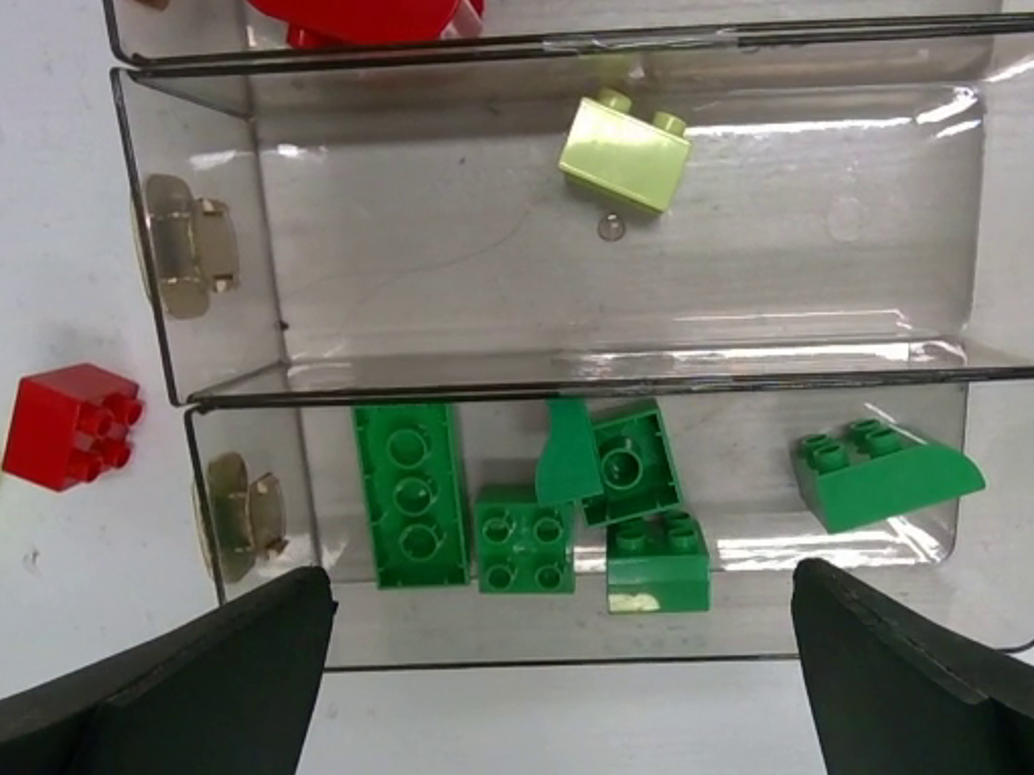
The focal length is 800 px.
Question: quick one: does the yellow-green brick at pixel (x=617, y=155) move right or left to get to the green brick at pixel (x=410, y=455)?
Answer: Left

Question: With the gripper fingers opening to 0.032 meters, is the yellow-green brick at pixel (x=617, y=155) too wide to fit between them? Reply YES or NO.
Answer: NO

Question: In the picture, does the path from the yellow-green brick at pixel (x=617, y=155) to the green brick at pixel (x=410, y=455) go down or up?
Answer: Down

